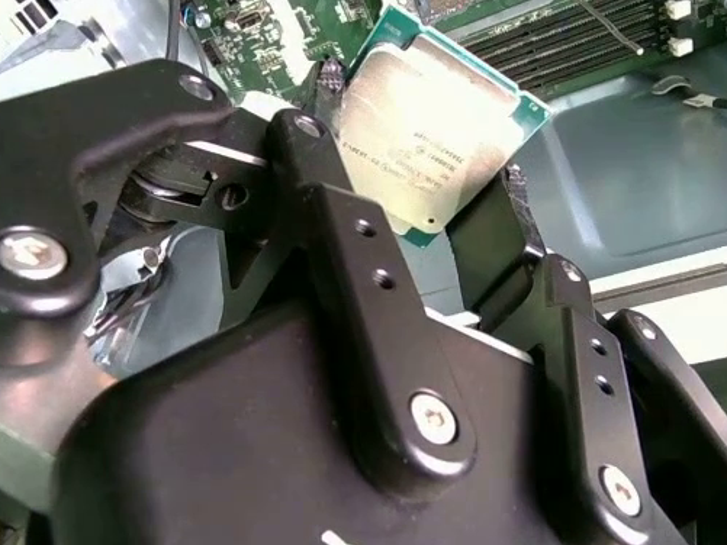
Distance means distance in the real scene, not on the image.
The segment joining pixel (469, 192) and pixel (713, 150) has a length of 0.164 m.
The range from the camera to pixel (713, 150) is 0.252 m.
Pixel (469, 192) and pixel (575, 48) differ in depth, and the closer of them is pixel (469, 192).
